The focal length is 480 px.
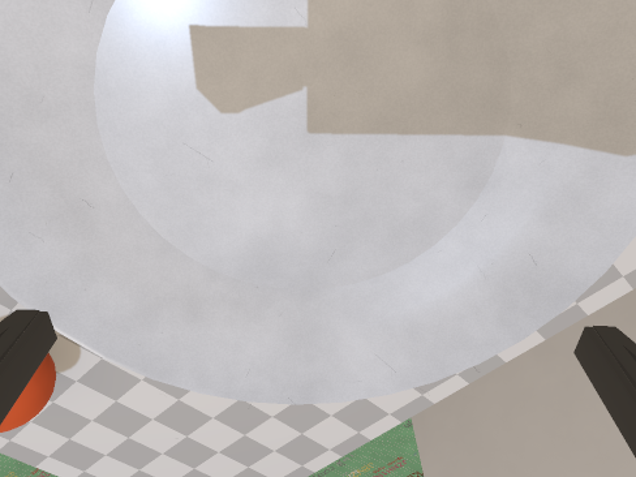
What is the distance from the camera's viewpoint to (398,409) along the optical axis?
27.8 centimetres

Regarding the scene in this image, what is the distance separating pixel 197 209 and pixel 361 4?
9.8 centimetres

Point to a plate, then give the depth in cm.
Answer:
(304, 125), 17.4 cm

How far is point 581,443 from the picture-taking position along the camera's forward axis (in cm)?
53.2

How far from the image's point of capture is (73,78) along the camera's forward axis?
161 mm

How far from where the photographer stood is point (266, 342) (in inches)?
8.86

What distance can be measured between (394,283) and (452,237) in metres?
0.033

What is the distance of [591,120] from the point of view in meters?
0.167

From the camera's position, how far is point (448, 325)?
218 millimetres

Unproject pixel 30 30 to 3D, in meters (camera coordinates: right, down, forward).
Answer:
(-0.089, -0.065, 0.148)

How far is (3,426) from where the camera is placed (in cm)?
21.0

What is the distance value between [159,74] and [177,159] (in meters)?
0.032

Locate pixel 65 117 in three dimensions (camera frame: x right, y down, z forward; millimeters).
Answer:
(-88, -42, 167)

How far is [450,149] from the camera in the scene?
0.181 meters
